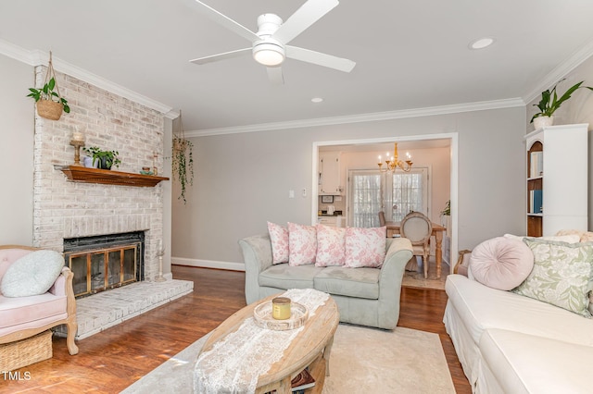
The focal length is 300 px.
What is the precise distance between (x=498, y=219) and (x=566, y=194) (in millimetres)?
1275

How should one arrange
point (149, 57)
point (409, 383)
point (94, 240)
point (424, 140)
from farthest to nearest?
point (424, 140) > point (94, 240) > point (149, 57) > point (409, 383)

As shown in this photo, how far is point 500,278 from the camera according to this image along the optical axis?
7.00ft

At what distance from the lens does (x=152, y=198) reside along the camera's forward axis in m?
4.07

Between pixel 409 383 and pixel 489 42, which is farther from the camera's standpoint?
pixel 489 42

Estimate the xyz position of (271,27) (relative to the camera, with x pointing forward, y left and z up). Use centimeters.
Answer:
(165, 14, 95)

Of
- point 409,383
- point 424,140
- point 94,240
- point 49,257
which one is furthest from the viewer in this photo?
point 424,140

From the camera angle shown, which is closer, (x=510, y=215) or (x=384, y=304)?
(x=384, y=304)

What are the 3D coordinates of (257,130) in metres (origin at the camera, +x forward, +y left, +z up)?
(5.12, 0.68, 1.14)

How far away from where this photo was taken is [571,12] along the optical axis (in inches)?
80.5

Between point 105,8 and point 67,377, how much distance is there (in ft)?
8.24

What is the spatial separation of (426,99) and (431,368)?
10.1ft

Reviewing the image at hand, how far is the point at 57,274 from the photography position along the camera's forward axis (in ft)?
7.44

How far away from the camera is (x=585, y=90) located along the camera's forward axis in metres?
2.63

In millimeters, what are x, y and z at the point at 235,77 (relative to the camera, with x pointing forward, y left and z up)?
(3145, 644, 1274)

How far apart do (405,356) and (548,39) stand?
277 centimetres

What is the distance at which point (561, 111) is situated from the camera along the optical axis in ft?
9.78

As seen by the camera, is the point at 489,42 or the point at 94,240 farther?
the point at 94,240

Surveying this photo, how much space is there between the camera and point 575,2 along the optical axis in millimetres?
1941

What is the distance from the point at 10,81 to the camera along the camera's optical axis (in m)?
2.64

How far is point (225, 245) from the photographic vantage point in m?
5.30

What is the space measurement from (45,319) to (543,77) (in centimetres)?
500

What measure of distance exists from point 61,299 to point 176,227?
3.48 metres
